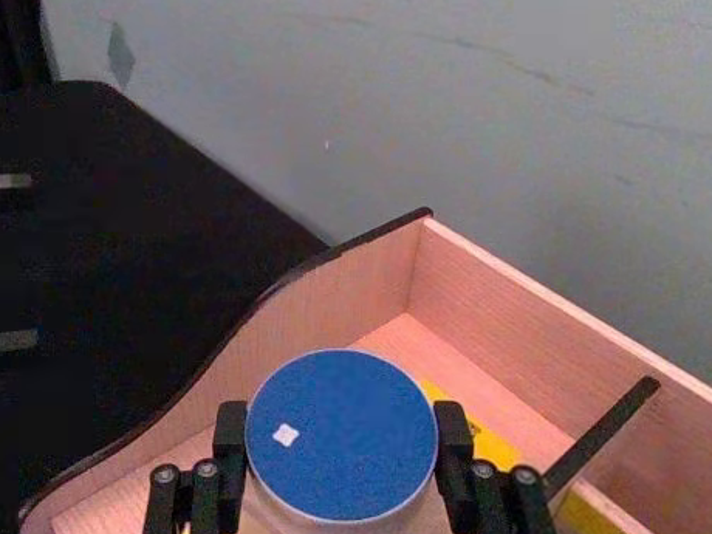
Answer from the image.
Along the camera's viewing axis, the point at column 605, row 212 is 0.304 m out.
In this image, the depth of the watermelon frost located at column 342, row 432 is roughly 0.148 m.
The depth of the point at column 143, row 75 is 0.618 m.
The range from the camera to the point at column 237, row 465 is 0.143 m.
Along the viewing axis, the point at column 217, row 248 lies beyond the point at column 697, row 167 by 0.197 m.
